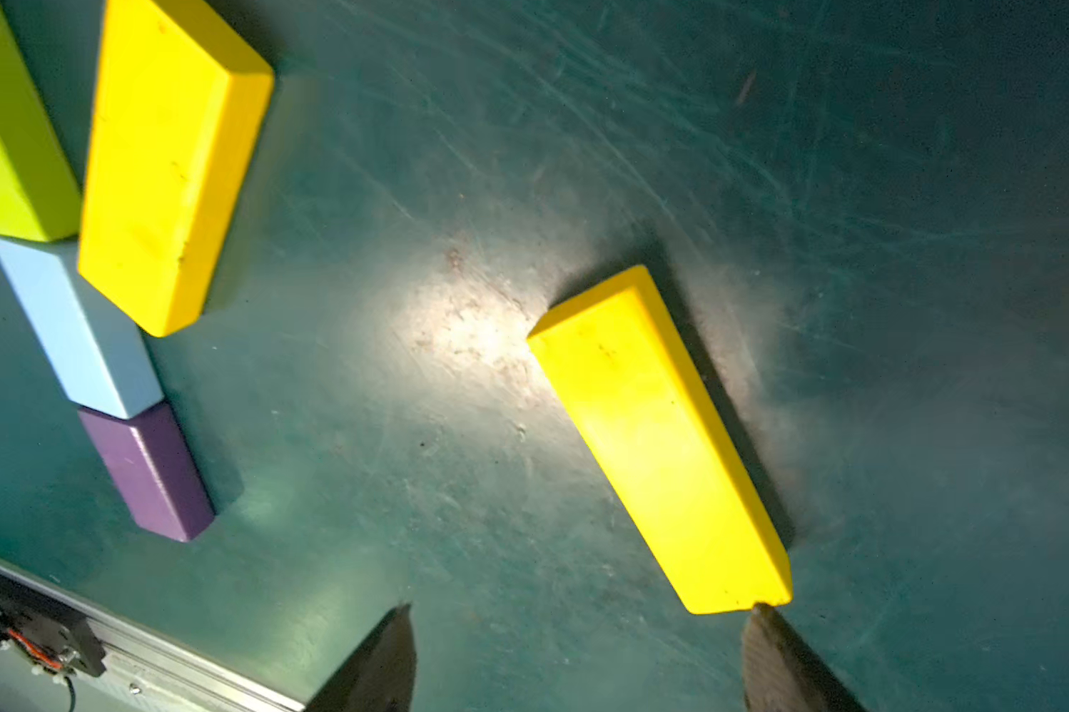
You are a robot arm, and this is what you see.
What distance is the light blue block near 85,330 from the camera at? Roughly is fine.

16 cm

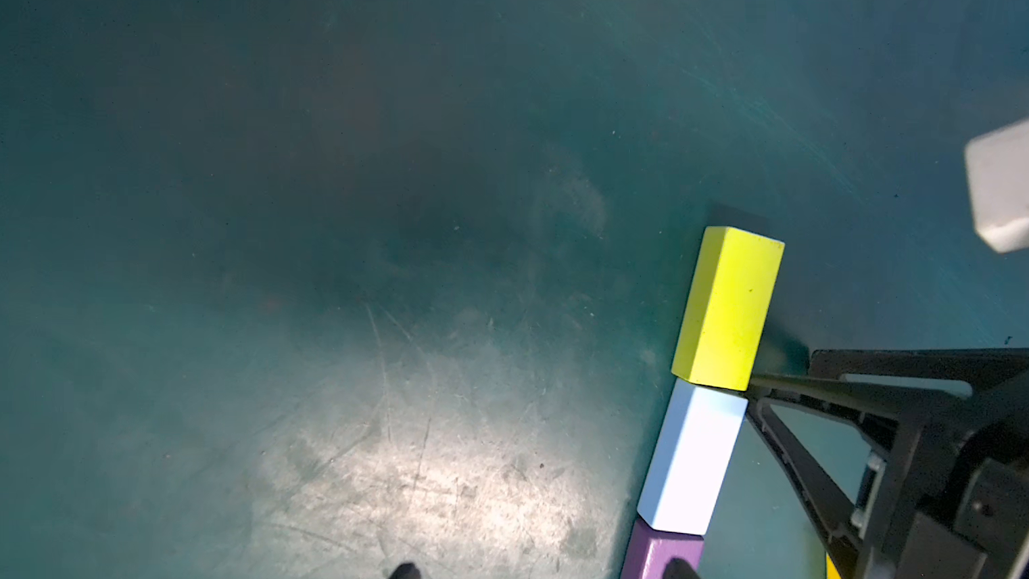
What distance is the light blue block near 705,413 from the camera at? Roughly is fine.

19 cm

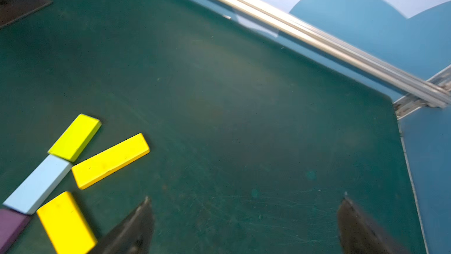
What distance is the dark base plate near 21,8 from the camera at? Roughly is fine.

40 cm

